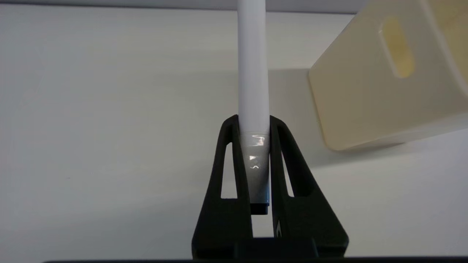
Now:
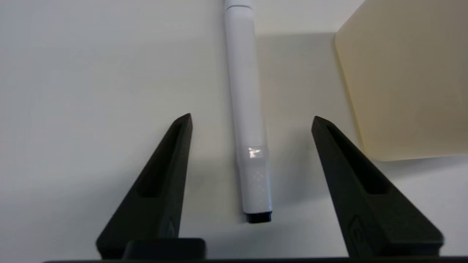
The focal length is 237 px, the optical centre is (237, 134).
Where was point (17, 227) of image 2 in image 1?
[119, 178]
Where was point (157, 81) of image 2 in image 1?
[197, 98]
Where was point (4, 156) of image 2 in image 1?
[111, 138]
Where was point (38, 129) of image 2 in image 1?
[129, 124]
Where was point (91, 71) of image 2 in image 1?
[158, 90]
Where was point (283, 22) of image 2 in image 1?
[276, 62]
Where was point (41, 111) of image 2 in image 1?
[130, 114]
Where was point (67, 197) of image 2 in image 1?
[145, 163]
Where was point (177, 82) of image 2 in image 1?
[209, 98]
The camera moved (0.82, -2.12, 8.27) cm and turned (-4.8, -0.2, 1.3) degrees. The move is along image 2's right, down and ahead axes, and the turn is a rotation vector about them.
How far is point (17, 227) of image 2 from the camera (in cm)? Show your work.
Same point in image 1: (119, 178)
Lens distortion: small
Corrected for the turn = (119, 178) rotated by (4.8, 0.2, -1.3) degrees = (122, 160)
Shift in x = 122 - 17 = 105 px
Pixels from centre = 122 - 237 = -115 px
Depth = (focal length * move right - pixels from centre * move ahead) / shift = (237 * 0.82 - (-115) * 8.27) / 105 = (194.34 - (-951.05)) / 105 = 1145.39 / 105 = 10.9 cm
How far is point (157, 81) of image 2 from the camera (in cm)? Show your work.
Same point in image 1: (197, 98)
Lens distortion: small
Corrected for the turn = (197, 98) rotated by (4.8, 0.2, -1.3) degrees = (196, 78)
Shift in x = 196 - 157 = 39 px
Pixels from centre = 196 - 237 = -41 px
Depth = (focal length * move right - pixels from centre * move ahead) / shift = (237 * 0.82 - (-41) * 8.27) / 39 = (194.34 - (-339.07)) / 39 = 533.41 / 39 = 13.7 cm
